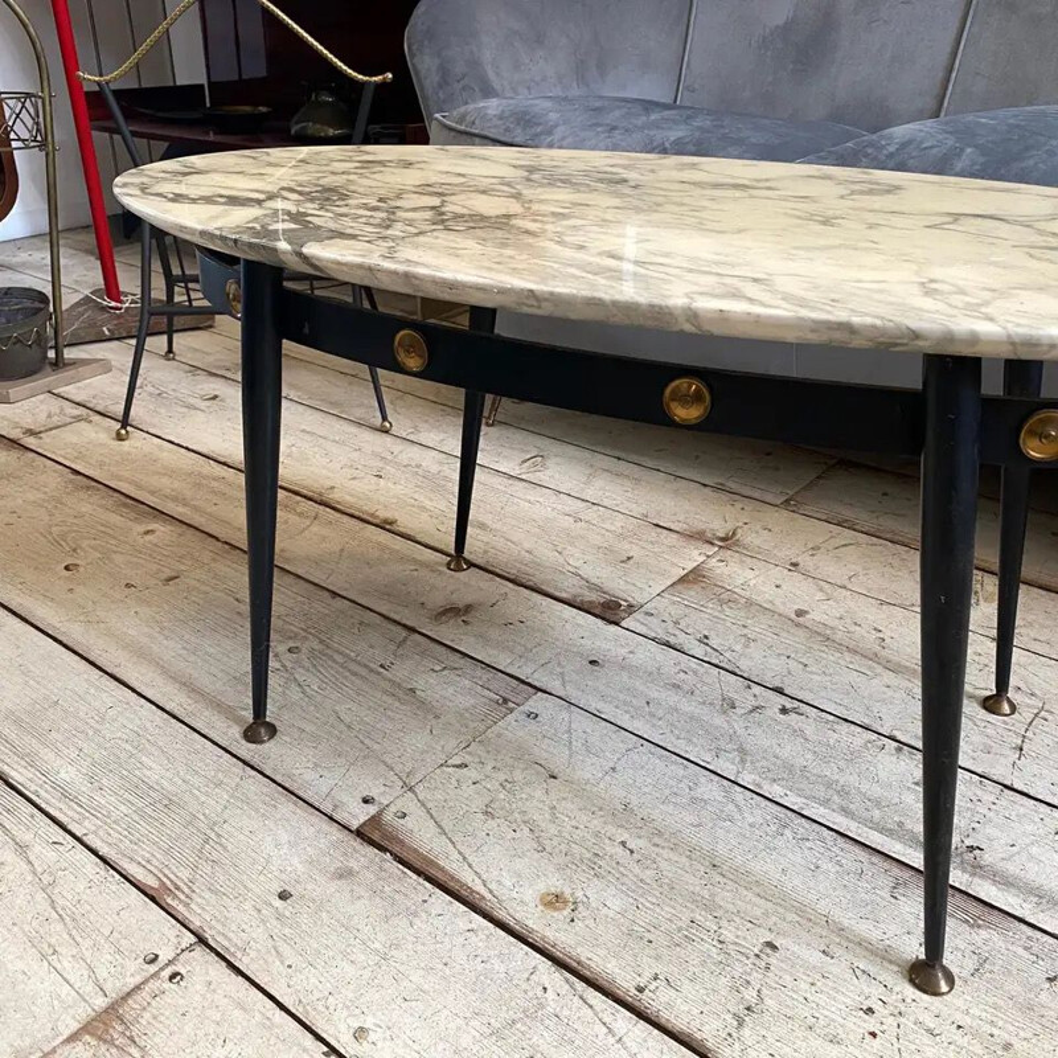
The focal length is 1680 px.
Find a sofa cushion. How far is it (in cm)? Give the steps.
Location: (631, 127)
Edge pixels: (437, 119), (861, 135)
Apparent size = √((861 - 437)² + (135 - 119)²) = 424 px
Actual size ≈ 61.7 cm
Distance from the camera = focal length · actual size / apparent size = 1680 · 61.7 / 424 = 244.5 cm
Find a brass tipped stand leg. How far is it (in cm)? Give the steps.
Location: (1013, 534)
Edge pixels: (1000, 714), (1026, 360)
Apparent size = √((1026 - 1000)² + (714 - 360)²) = 355 px
Actual size ≈ 37.1 cm
Distance from the camera = focal length · actual size / apparent size = 1680 · 37.1 / 355 = 175.6 cm
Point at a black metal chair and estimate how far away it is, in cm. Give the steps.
Location: (184, 283)
Edge pixels: (99, 87), (385, 431)
Apparent size = √((385 - 99)² + (431 - 87)²) = 447 px
Actual size ≈ 67.3 cm
Distance from the camera = focal length · actual size / apparent size = 1680 · 67.3 / 447 = 252.9 cm
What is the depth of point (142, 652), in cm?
194.1
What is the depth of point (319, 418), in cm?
261.4
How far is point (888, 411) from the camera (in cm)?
145.2
